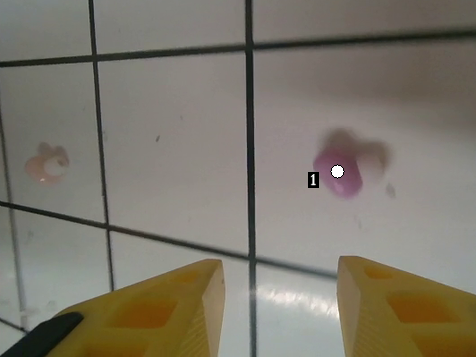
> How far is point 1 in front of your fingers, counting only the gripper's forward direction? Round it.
5 cm
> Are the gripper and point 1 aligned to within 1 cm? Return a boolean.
false
